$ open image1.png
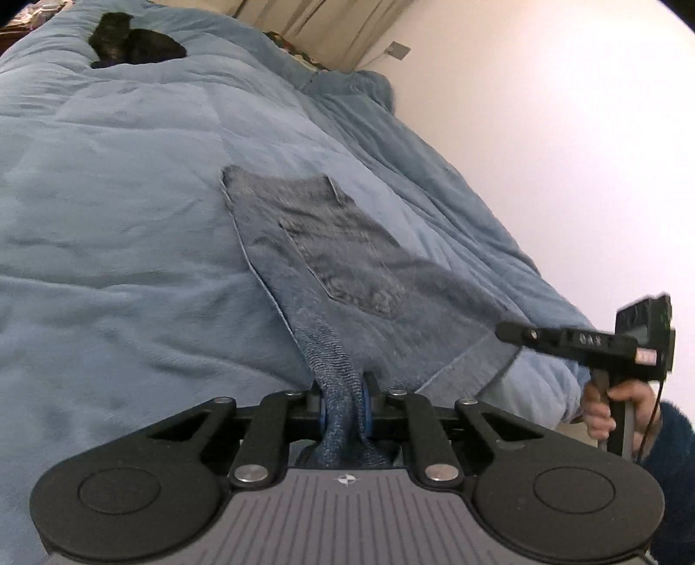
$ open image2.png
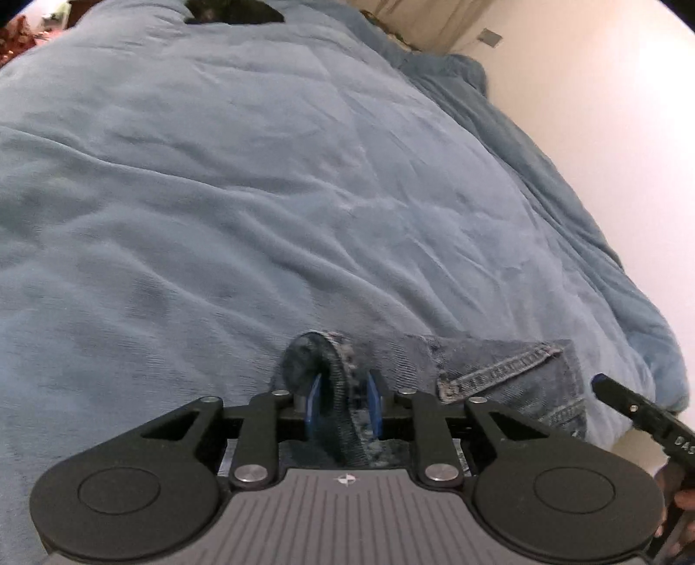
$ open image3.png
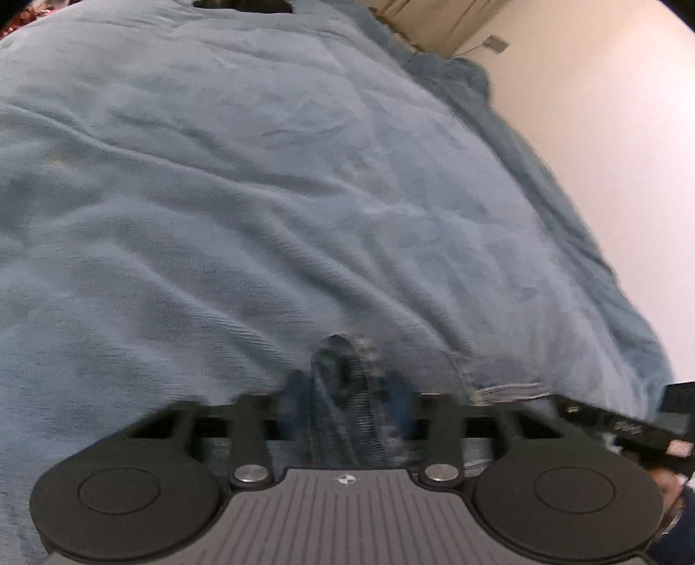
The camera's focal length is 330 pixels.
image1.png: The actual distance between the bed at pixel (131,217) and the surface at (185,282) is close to 98 mm.
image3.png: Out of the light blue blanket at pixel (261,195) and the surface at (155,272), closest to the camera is the surface at (155,272).
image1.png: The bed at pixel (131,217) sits 249 mm from the camera.
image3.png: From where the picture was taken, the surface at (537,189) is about 848 mm away.
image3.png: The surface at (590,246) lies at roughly 755 mm from the camera.
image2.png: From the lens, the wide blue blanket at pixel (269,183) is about 248 mm away.
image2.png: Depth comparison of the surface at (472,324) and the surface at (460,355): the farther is the surface at (472,324).
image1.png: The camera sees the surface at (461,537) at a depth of 43 mm.
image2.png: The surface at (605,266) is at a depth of 642 mm.
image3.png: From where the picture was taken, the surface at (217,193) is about 187 mm away.
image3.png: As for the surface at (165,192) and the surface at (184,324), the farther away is the surface at (165,192).
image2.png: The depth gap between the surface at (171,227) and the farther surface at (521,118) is 878 mm.
